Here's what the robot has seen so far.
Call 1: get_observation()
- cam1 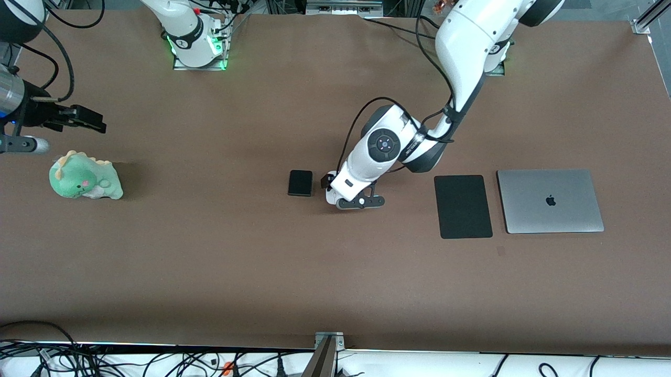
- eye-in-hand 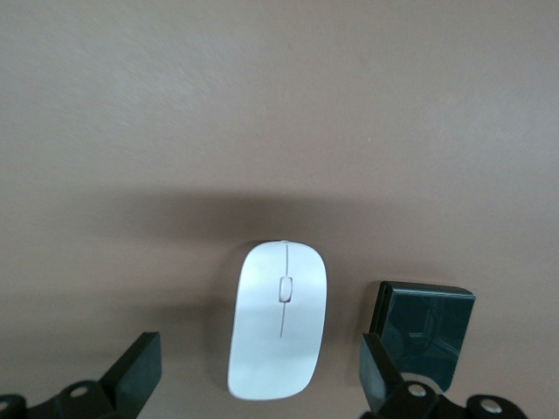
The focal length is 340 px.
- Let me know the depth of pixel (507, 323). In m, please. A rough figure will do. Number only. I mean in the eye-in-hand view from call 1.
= 0.29
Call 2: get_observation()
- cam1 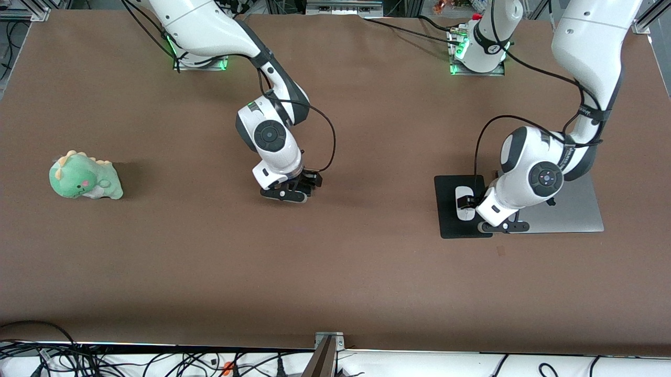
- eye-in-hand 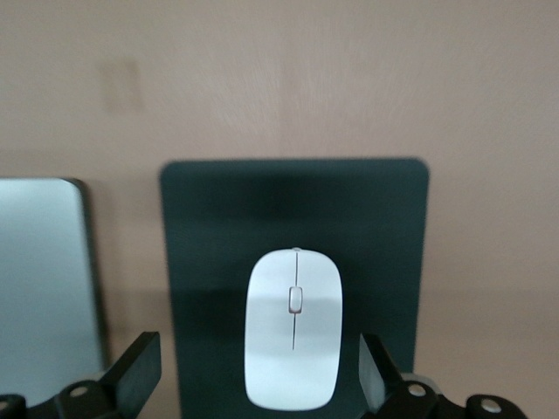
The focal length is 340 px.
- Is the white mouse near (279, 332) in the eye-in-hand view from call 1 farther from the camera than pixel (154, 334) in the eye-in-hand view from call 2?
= Yep.
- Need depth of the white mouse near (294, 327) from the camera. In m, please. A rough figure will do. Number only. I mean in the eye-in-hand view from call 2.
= 0.21
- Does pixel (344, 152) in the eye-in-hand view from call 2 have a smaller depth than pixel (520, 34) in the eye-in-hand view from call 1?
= Yep.
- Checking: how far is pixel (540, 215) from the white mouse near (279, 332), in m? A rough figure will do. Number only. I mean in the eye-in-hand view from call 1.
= 0.23
